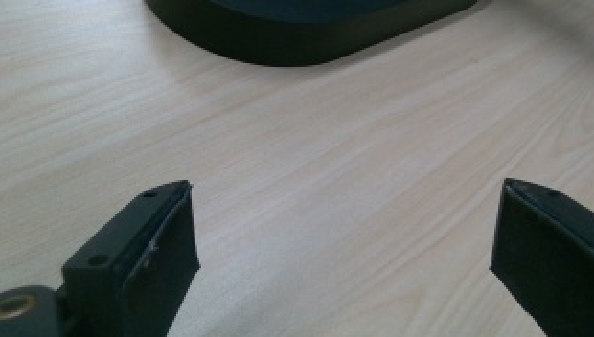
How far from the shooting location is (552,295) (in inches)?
3.07

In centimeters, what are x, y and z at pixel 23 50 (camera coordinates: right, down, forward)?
(-12.8, -5.5, 19.8)

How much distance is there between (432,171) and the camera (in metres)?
0.211

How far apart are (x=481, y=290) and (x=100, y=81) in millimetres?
197

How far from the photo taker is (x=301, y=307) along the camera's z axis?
0.155 m

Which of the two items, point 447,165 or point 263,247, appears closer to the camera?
point 263,247

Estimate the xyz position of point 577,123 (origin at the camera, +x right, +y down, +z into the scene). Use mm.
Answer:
(183, -29, 266)

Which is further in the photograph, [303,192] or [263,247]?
[303,192]

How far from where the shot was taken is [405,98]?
0.788ft

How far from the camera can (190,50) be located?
22.3cm

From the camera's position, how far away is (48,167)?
0.166 metres

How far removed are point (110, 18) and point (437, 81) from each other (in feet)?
0.629

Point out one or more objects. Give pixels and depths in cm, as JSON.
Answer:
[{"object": "tray", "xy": [301, 39], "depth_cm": 22.0}]

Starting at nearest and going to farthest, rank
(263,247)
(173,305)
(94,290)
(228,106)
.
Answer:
(94,290), (173,305), (263,247), (228,106)

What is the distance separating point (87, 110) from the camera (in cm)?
18.7

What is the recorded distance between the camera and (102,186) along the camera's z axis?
16.7 centimetres

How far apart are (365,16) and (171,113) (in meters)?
0.119

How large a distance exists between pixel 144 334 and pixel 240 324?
80 millimetres
